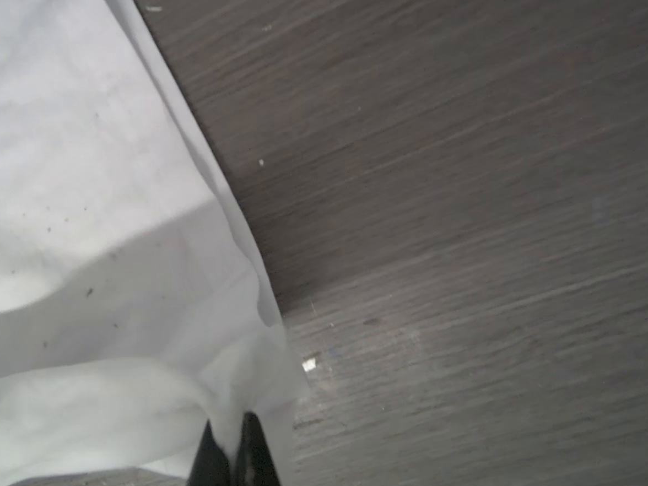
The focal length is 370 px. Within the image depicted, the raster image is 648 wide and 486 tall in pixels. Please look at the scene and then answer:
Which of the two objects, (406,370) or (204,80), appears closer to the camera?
(204,80)

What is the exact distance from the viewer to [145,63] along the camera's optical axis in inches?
5.79

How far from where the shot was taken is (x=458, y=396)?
0.175 metres

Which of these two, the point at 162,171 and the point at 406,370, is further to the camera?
the point at 406,370

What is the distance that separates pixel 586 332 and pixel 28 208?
23.8cm

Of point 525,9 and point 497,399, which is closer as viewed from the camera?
point 525,9

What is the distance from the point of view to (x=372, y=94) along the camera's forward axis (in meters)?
0.157

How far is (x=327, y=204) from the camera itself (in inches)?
6.39

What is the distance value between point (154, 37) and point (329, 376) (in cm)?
16.2

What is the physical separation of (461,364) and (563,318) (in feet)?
0.135

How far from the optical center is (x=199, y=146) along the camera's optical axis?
154 mm

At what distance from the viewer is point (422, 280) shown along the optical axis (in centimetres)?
16.9

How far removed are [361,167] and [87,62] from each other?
0.130 m

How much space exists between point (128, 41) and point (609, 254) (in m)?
0.212

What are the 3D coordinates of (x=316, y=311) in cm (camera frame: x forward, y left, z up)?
(16.9, 0.5, -2.8)

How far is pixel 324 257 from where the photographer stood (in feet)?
0.543

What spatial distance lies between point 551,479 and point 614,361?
51 mm

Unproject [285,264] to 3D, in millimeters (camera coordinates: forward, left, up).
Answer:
(165, 19, -9)

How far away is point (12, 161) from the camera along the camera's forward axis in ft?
0.457

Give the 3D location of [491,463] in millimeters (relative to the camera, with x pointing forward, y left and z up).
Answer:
(179, -66, -85)

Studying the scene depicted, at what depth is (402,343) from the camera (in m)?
0.172
